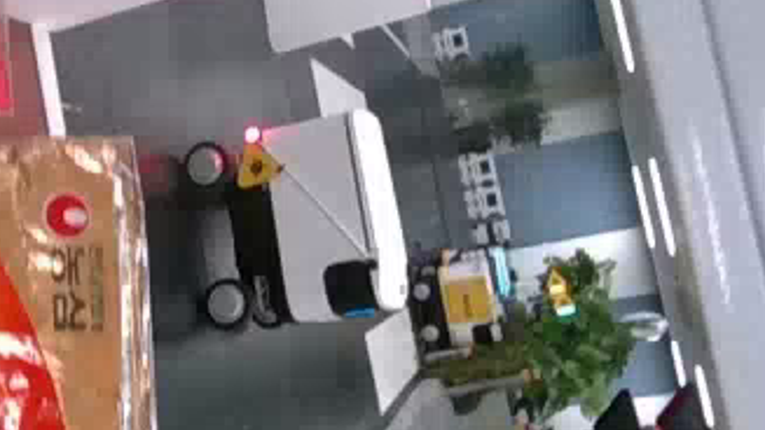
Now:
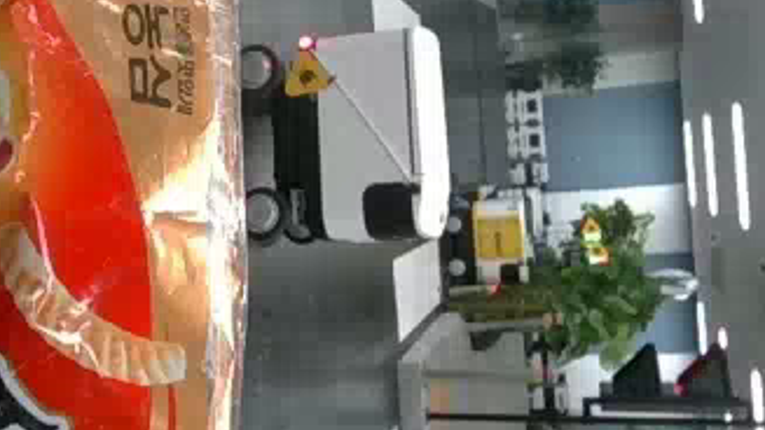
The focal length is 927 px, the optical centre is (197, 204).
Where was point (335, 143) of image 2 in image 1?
[291, 228]
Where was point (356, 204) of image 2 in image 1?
[318, 284]
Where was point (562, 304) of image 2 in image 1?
[538, 359]
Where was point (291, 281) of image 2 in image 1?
[263, 368]
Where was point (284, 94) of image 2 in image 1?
[237, 187]
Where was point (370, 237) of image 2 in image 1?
[335, 315]
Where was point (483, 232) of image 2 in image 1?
[451, 296]
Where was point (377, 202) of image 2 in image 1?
[338, 280]
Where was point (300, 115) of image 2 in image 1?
[255, 205]
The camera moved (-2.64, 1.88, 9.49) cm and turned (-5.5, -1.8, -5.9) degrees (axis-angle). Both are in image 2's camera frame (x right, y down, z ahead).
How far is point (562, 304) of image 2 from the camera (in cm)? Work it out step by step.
Same point in image 1: (538, 359)
Lens distortion: small
Without the rotation = (538, 359) rotated by (5.5, 1.8, 5.9) degrees = (553, 306)
Shift in x = 553 - 562 = -9 px, too small to triangulate
Depth: about 673.4 cm
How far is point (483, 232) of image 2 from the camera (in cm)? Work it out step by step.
Same point in image 1: (451, 296)
Lens distortion: small
Without the rotation = (451, 296) rotated by (5.5, 1.8, 5.9) degrees = (475, 234)
Shift in x = 475 - 483 = -8 px, too small to triangulate
Depth: about 701.3 cm
